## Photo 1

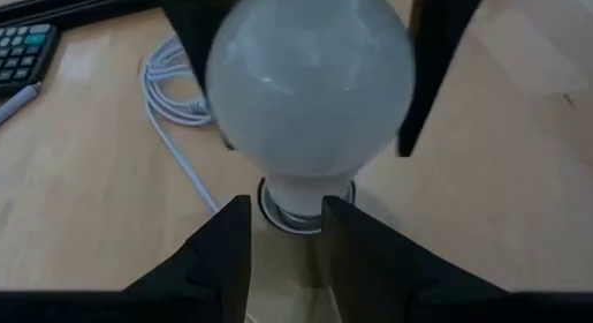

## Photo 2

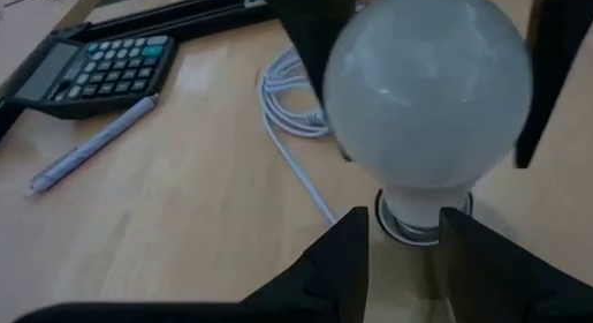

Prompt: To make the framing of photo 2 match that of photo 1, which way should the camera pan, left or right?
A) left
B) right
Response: B) right

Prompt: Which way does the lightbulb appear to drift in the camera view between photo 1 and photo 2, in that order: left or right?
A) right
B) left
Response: A) right

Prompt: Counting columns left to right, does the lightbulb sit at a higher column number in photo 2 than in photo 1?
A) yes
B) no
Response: A) yes

